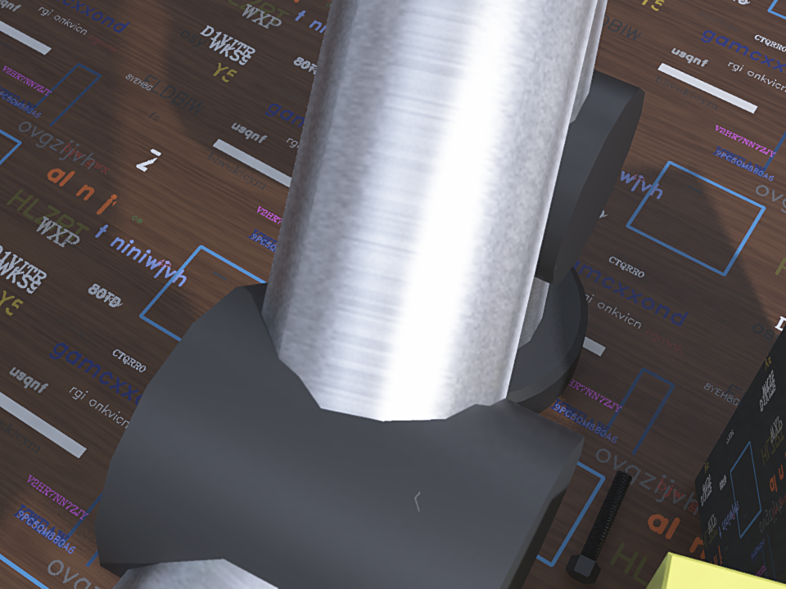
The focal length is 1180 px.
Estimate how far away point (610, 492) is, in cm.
54.7
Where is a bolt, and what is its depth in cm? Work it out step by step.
Location: (605, 518)
Opposite edges: (577, 580), (630, 475)
Apparent size = sqrt((630 - 577)^2 + (580 - 475)^2) = 118 px
True size: about 5.6 cm
Depth = focal length * true size / apparent size = 1180 * 5.6 / 118 = 56.0 cm
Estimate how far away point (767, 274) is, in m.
0.616
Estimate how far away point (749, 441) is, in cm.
47.0
